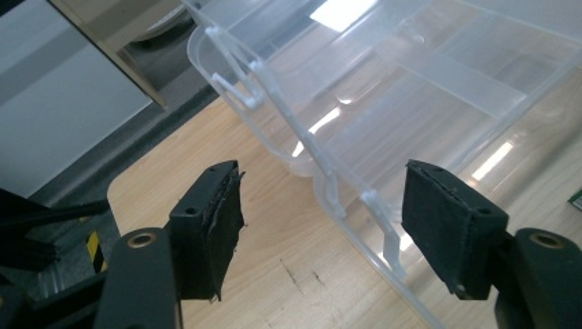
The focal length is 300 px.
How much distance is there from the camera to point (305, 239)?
12.34 inches

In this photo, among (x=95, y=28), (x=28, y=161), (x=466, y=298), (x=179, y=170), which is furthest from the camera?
(x=28, y=161)

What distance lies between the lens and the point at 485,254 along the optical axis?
7.2 cm

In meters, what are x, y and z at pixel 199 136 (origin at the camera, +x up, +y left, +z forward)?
(0.040, 0.132, 0.429)

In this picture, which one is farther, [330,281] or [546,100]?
[546,100]

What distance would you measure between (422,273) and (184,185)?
297mm

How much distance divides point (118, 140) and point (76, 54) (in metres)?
0.400

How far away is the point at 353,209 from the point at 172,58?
161.5 centimetres

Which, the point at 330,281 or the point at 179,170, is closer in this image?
the point at 330,281

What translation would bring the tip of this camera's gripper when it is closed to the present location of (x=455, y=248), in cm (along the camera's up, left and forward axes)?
(-1.5, -3.3, -3.7)

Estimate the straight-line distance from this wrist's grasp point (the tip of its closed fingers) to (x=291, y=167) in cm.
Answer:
23.9

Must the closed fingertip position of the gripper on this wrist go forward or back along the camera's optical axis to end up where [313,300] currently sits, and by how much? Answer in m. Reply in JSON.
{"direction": "forward", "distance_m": 0.169}

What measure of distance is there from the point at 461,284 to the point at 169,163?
408 millimetres

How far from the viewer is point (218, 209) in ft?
0.265

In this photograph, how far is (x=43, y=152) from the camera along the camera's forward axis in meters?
1.216

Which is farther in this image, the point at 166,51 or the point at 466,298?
the point at 166,51

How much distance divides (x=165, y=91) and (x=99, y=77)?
0.346 m

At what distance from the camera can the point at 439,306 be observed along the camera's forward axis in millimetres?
251

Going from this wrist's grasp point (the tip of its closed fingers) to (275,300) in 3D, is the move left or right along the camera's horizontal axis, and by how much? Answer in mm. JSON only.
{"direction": "left", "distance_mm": 26}

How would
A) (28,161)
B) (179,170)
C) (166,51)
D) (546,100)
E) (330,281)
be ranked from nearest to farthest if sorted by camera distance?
1. (330,281)
2. (546,100)
3. (179,170)
4. (28,161)
5. (166,51)

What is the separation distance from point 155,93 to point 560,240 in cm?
153.6

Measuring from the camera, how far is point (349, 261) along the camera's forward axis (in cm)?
29.0

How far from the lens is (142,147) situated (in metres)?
1.346

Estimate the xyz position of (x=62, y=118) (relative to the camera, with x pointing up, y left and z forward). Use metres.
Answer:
(0.181, 0.917, 1.182)

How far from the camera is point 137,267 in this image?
59mm

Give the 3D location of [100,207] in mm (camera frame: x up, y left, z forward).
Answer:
(-176, 764, 1186)

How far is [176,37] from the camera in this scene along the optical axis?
1707 millimetres
